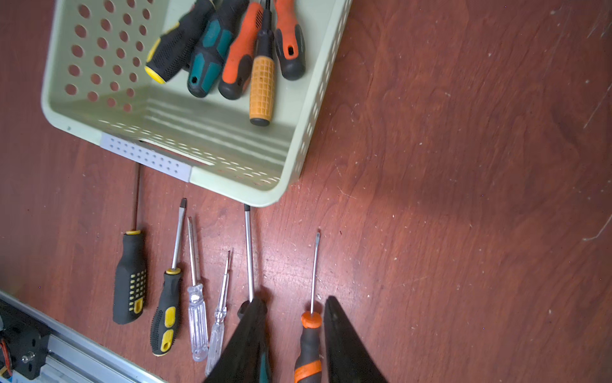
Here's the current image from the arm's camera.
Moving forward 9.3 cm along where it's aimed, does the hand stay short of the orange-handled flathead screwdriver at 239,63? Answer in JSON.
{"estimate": true}
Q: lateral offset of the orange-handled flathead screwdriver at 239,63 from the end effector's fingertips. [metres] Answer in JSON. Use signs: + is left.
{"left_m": 0.055}
